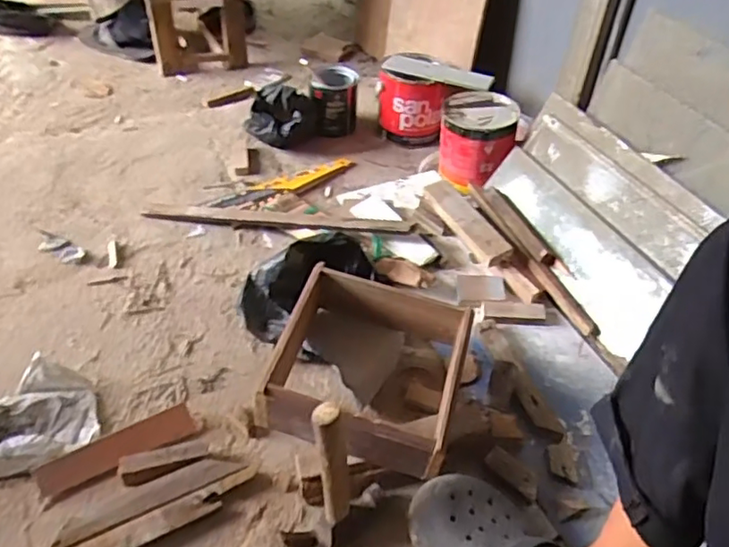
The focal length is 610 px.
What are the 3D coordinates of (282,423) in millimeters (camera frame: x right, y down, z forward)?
(-95, 176, 759)

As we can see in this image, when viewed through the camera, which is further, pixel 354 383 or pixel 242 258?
pixel 242 258

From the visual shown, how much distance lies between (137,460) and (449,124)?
74.8cm

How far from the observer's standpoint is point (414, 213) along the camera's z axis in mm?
1128

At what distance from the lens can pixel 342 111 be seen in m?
1.302

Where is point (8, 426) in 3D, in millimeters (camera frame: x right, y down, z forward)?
(-429, 183, 809)

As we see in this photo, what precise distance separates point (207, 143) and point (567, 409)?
35.50 inches

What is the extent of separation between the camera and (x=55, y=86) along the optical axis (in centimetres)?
151.3

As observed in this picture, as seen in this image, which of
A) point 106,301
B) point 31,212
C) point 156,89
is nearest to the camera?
point 106,301

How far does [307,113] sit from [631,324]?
0.758m

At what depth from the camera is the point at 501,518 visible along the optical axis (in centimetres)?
68.1

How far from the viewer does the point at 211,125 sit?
1374 millimetres

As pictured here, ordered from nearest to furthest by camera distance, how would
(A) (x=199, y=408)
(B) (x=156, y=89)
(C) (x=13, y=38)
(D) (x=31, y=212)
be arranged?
1. (A) (x=199, y=408)
2. (D) (x=31, y=212)
3. (B) (x=156, y=89)
4. (C) (x=13, y=38)

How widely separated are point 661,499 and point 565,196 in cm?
60.8

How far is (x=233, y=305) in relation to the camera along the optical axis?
99.1cm

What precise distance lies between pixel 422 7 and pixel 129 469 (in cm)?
115.8

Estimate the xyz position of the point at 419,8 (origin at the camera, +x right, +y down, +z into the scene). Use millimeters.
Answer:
(134, -638, 1427)

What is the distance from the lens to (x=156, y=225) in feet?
3.675

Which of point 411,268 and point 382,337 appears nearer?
point 382,337

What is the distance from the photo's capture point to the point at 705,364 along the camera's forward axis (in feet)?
1.655

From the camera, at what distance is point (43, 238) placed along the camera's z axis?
3.558 ft

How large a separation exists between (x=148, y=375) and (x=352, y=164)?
593mm

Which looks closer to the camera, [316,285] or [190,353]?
[316,285]
